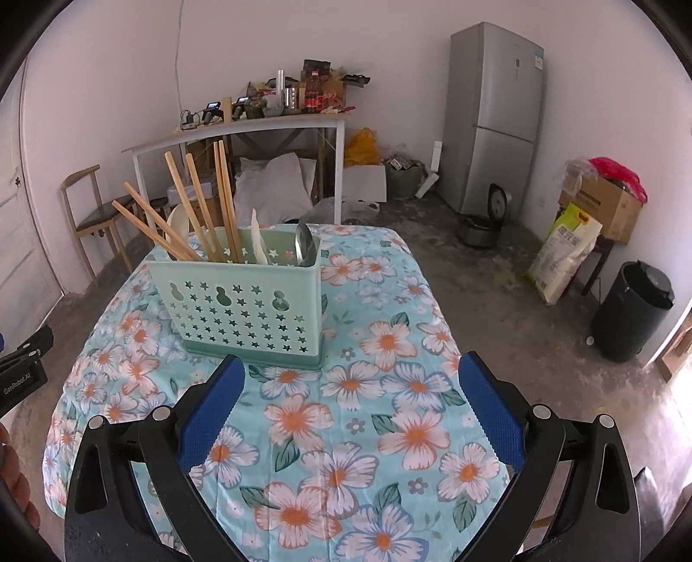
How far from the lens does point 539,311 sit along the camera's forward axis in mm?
1074

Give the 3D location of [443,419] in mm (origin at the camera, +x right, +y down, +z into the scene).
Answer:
(91, 135, 232)

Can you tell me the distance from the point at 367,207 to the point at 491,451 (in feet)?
4.695

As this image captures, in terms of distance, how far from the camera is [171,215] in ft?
0.765

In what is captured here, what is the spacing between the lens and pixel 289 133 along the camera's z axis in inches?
69.95

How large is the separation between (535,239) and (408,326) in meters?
1.983

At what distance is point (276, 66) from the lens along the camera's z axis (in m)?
1.565

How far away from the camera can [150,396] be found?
21.7 cm

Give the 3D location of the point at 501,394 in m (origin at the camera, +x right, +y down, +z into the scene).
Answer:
(0.048, 0.036, 0.072)

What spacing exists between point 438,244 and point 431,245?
58 mm

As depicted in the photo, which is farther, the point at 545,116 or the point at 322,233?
the point at 545,116

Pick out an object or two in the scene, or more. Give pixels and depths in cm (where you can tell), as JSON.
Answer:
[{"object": "floral tablecloth", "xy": [389, 410], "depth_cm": 24.3}, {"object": "metal spoon", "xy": [305, 248], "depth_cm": 21.7}, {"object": "mint-green perforated utensil caddy", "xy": [246, 311], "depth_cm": 24.0}, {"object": "black bin", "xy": [631, 315]}, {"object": "fridge", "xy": [497, 116], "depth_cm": 138.4}, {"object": "rice sack", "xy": [562, 255], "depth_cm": 101.4}]

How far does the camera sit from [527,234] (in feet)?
5.766

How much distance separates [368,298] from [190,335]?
0.785 feet

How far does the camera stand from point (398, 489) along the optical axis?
179 mm

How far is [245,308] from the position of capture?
0.766 ft

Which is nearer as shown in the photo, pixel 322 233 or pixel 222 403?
pixel 222 403
